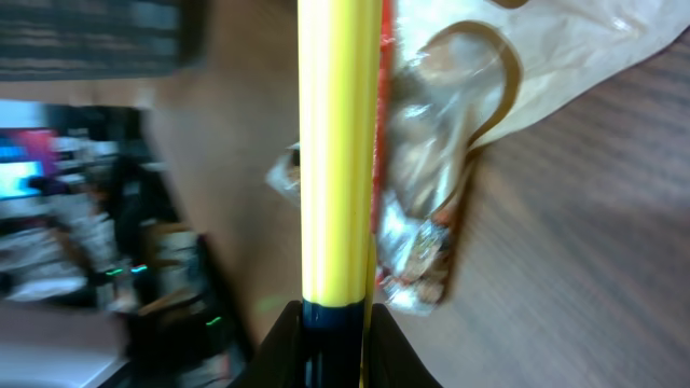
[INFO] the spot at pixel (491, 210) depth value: 180 millimetres
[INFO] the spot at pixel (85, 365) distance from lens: 343 millimetres
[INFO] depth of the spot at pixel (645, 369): 137 millimetres
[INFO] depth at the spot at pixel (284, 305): 375 millimetres
